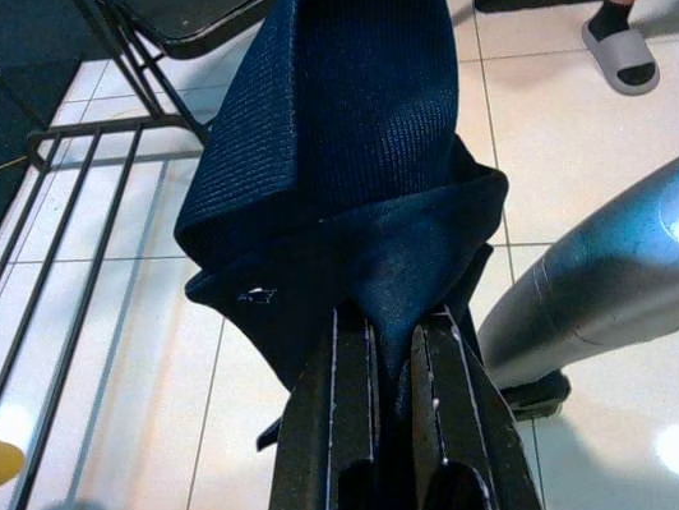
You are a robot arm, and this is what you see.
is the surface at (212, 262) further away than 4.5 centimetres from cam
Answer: Yes
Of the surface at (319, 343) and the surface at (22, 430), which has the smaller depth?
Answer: The surface at (319, 343)
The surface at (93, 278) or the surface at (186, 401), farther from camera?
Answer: The surface at (93, 278)
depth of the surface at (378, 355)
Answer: 8.1 centimetres
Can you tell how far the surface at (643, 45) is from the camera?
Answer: 112.6 centimetres
